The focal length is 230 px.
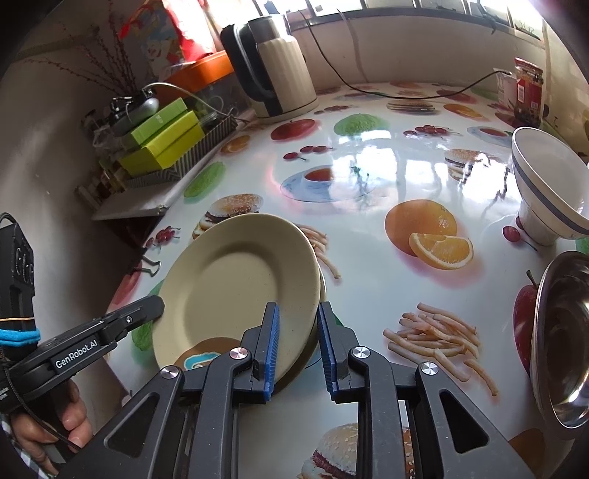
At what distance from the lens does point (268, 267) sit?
15.9 cm

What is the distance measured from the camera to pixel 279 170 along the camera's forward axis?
0.932 feet

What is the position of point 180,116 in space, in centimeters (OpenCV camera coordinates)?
(-26.5, -31.3, 41.5)

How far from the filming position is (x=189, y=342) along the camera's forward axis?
152 millimetres

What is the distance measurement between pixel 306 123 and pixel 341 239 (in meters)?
0.281

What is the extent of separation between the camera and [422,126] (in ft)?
0.841

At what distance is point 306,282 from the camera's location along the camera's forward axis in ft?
0.428

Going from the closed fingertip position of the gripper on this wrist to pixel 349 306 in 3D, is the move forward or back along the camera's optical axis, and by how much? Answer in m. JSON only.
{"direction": "forward", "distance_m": 0.021}

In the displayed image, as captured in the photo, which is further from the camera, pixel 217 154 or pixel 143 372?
pixel 217 154

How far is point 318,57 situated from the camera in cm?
44.5

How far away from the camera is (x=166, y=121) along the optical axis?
39.1cm

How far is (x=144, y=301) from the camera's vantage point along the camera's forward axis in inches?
5.80

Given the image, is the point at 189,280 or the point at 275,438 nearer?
the point at 275,438

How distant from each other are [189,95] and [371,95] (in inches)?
17.55

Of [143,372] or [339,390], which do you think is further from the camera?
[143,372]

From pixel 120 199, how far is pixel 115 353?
23.19 inches

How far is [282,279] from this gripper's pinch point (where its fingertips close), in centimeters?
2.6

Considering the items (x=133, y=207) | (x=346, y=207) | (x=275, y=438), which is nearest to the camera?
(x=275, y=438)

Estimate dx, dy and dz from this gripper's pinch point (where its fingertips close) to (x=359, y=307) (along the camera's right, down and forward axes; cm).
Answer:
(4.4, 0.3, 1.8)

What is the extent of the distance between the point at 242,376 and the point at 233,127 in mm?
569

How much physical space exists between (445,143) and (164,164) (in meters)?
0.512

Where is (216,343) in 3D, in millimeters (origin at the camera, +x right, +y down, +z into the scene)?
(-54, 65, 143)

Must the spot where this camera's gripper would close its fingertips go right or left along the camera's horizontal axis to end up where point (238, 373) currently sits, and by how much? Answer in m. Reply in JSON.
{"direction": "left", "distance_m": 0.022}

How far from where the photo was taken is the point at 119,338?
0.353ft

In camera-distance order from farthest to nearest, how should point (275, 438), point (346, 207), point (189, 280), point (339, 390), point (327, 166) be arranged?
point (327, 166) → point (346, 207) → point (189, 280) → point (275, 438) → point (339, 390)

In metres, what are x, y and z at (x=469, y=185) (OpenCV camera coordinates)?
(0.177, -0.065, 0.172)

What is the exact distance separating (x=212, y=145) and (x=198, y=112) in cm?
15.0
